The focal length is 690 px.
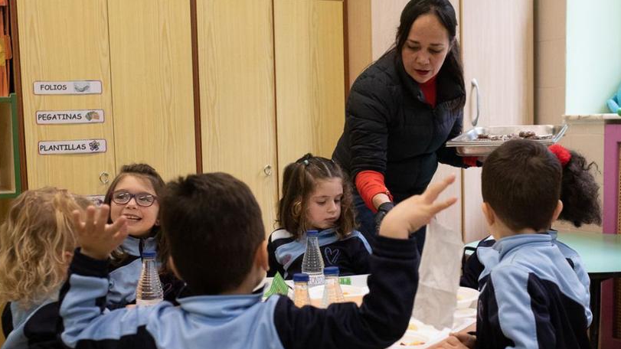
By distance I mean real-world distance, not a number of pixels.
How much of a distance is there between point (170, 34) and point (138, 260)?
1.74 metres

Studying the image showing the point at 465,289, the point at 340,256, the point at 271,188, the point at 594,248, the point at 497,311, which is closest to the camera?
the point at 497,311

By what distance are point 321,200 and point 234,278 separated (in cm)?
137

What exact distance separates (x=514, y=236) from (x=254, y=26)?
2.44 meters

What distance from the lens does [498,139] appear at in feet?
8.12

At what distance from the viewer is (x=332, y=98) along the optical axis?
3899 mm

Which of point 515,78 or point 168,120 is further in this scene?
point 515,78

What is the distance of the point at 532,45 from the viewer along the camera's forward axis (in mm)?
4348

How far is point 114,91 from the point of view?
337 cm

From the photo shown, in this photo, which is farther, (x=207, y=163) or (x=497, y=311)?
(x=207, y=163)

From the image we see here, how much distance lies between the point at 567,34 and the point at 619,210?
114cm

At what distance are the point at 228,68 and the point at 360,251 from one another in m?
1.49

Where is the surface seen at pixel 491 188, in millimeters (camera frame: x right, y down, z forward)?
(408, 32, 1559)

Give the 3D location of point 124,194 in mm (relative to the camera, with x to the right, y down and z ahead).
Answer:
(-550, 60, 2047)

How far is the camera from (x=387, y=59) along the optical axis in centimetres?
257

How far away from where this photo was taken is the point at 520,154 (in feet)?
5.07

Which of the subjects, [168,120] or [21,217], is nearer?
[21,217]

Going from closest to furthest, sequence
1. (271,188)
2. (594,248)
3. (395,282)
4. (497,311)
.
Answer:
(395,282) < (497,311) < (594,248) < (271,188)

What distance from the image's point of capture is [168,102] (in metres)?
3.48

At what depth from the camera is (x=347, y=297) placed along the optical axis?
2.00 m

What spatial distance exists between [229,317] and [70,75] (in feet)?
8.14

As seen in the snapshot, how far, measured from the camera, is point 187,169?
11.7 ft

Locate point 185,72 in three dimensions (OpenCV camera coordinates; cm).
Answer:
(-63, -52, 351)
